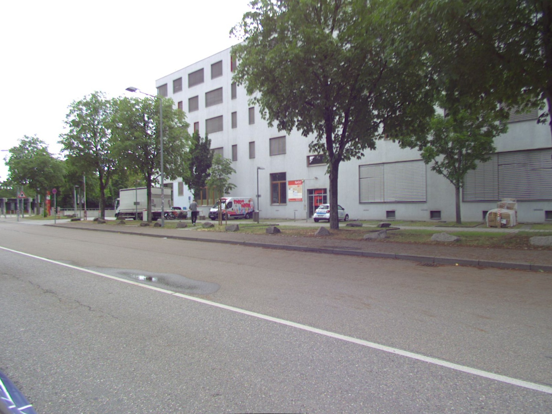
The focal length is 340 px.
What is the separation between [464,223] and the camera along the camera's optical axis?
80.3ft

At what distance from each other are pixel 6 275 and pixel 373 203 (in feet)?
90.1

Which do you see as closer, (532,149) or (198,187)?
(532,149)

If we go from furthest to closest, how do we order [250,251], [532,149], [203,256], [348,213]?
1. [348,213]
2. [532,149]
3. [250,251]
4. [203,256]

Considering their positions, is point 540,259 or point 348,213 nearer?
point 540,259

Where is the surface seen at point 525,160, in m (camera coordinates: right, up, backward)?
(17.14, 3.07, -23.98)

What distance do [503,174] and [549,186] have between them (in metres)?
2.68

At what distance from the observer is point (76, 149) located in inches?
1151

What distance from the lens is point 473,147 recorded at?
21.2 metres

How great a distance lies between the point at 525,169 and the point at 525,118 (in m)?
3.41

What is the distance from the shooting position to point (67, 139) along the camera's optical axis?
2901 cm

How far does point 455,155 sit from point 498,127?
3015 mm

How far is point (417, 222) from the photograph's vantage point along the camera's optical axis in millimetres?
27254

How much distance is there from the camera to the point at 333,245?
39.1 feet

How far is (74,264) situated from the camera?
9.52 m

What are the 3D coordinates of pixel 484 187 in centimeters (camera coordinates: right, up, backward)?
(1522, 135, -2537)

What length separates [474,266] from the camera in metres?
8.18

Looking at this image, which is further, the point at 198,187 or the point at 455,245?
the point at 198,187

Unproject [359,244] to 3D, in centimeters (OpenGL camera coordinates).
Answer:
(292, -126, -1210)

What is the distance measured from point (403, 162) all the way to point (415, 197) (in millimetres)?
3106

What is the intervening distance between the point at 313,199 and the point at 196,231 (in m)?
21.2

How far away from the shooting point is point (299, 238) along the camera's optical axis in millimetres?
14308

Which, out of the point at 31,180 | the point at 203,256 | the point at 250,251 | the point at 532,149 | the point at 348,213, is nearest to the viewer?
the point at 203,256
